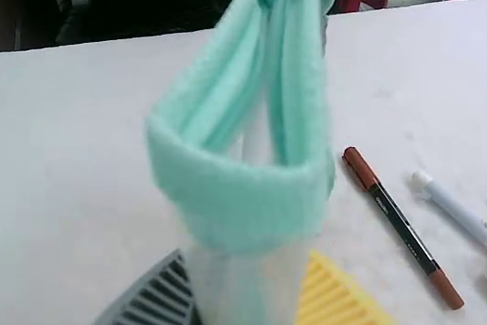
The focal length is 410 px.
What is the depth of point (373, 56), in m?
0.428
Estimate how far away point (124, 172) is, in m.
0.324
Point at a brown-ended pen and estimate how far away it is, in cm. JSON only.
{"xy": [353, 160], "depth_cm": 33.1}
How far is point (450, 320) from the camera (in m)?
0.261
